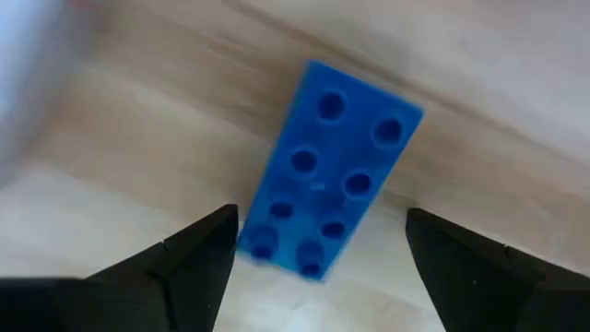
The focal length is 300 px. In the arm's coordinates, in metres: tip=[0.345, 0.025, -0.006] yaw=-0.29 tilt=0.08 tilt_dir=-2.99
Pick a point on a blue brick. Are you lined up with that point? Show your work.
Blue brick: pixel (327, 171)
Spot straight below the gripper: (323, 218)
Error right in the picture ≈ -0.001 m
Error up in the picture ≈ 0.023 m
Picture right, in the arm's axes = (cos(yaw), sin(yaw)) = (cos(-0.29), sin(-0.29)) = (0.958, -0.286)
Picture up, in the arm's axes = (-sin(yaw), cos(yaw)) = (0.286, 0.958)
Move = error right × picture right + error up × picture up = -0.001 × (0.958, -0.286) + 0.023 × (0.286, 0.958) = (0.006, 0.022) m
Target = tip + move = (0.345, 0.025) + (0.006, 0.022) = (0.351, 0.047) m
Distance to move = √(0.006² + 0.022²) = 0.023 m
Lined up (within 0.02 m)? 0.023 ≥ 0.02, so no
